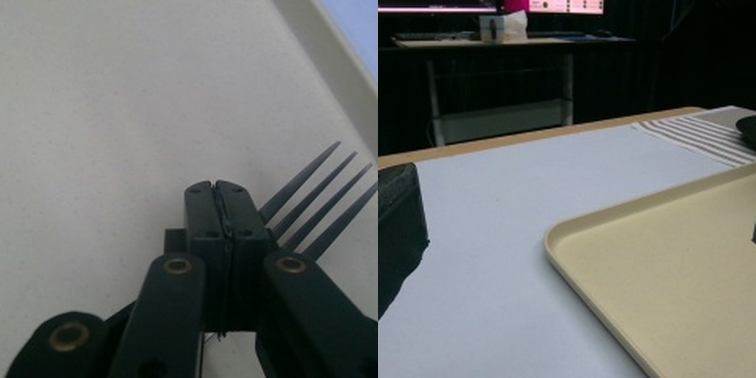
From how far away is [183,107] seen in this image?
13.0cm

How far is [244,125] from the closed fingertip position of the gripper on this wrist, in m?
0.038

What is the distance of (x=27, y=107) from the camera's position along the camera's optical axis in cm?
12.5

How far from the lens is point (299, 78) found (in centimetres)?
13.7

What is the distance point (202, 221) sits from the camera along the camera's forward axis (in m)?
0.080

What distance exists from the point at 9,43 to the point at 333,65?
4.94 inches

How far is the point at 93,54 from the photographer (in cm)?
13.4

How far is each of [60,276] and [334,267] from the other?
3.55 inches

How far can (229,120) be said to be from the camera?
0.425 ft

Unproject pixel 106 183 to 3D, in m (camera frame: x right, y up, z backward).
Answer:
(-0.029, 0.002, -0.119)

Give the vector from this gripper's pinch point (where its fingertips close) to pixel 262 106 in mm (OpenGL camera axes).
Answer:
(21, 38, -20)

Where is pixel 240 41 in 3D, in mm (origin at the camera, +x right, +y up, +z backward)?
(21, 60, -140)

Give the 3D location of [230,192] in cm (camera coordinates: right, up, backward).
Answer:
(1.1, -0.1, -9.3)

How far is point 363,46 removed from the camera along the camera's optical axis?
0.484 feet

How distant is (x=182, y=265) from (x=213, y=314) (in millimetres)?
17

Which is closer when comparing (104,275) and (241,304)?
(241,304)

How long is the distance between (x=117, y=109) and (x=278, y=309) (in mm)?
94

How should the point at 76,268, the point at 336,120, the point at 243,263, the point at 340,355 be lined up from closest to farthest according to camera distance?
the point at 340,355 → the point at 243,263 → the point at 76,268 → the point at 336,120

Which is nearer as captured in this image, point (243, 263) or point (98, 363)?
point (98, 363)

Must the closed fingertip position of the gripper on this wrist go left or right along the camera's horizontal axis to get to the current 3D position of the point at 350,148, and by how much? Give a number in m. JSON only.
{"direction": "right", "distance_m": 0.053}

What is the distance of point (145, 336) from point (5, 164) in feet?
0.308

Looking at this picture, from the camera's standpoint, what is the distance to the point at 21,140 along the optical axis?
0.399 feet

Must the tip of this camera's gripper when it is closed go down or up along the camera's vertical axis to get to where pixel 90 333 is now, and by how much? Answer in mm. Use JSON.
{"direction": "down", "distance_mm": 17}

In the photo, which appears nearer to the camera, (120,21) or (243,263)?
(243,263)

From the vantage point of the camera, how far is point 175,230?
90mm

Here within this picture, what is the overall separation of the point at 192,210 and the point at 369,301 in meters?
0.073

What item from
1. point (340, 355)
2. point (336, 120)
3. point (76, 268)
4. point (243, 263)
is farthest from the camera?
point (336, 120)
